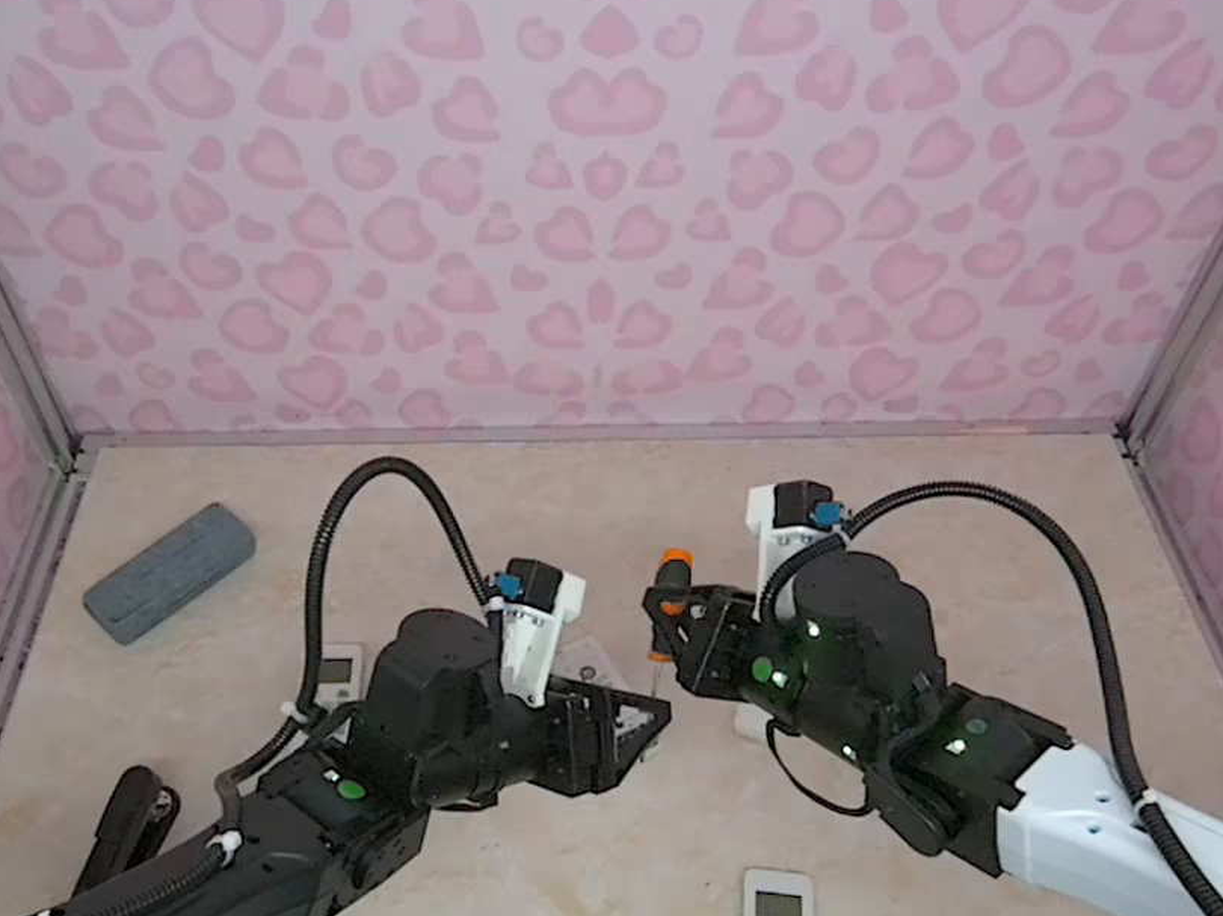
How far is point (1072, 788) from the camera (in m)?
0.551
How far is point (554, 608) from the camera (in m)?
0.731
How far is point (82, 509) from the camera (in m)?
1.177
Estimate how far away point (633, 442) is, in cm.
123.1
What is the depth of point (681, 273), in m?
1.114
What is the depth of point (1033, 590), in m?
1.104
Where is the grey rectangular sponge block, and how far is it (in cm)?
(148, 586), 106.9 cm
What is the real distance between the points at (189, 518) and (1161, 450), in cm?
105.1
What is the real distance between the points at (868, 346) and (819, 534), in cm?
55.6
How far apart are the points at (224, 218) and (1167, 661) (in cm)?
97.3
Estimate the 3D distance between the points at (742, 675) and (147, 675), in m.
0.601
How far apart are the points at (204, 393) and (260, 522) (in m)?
0.171
